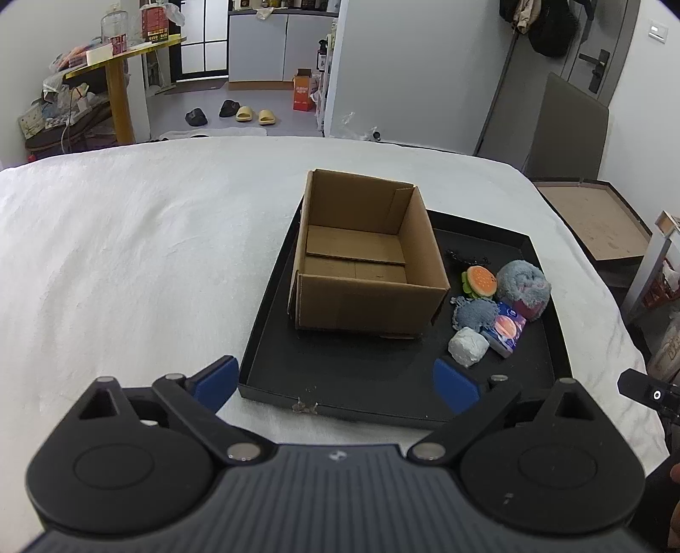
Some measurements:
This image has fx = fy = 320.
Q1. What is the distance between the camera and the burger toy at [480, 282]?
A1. About 37.5cm.

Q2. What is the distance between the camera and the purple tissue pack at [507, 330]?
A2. About 34.0cm.

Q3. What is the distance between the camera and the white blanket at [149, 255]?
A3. About 38.7cm.

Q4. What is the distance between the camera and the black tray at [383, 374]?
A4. About 31.0cm.

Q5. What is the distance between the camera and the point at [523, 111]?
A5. About 114.9cm.

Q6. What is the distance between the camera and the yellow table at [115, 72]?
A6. About 68.2cm.

